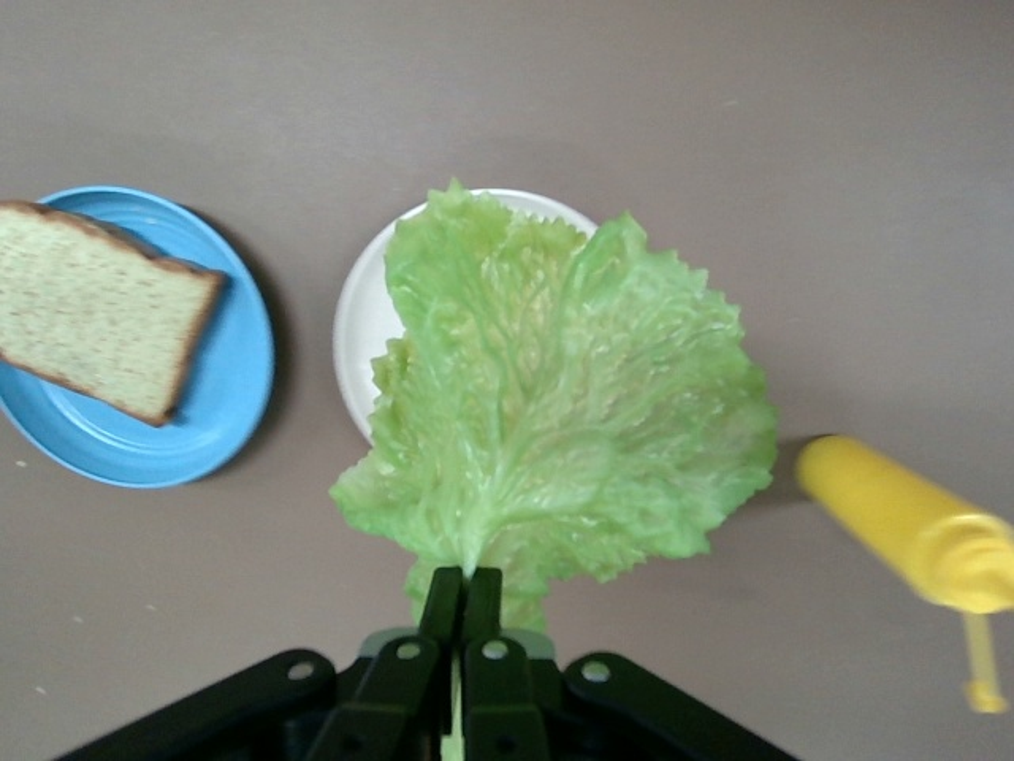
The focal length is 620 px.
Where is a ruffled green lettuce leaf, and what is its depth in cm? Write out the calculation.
Position in the image: (555, 397)
Opposite edges: (374, 382), (772, 461)
Span in the image = √((772 - 374)² + (461 - 382)²) = 406 px
Real span ≈ 10.0 cm
Depth = focal length × real span / span in the image = 620 × 10.0 / 406 = 15.3 cm
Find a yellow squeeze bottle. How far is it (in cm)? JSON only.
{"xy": [902, 528], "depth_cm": 29.6}
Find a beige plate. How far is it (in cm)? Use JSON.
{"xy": [360, 325], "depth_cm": 39.6}
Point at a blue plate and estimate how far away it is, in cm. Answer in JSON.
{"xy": [113, 457], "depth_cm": 42.2}
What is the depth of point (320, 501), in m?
0.44
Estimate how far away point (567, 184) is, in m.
0.39
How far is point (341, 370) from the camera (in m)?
0.39
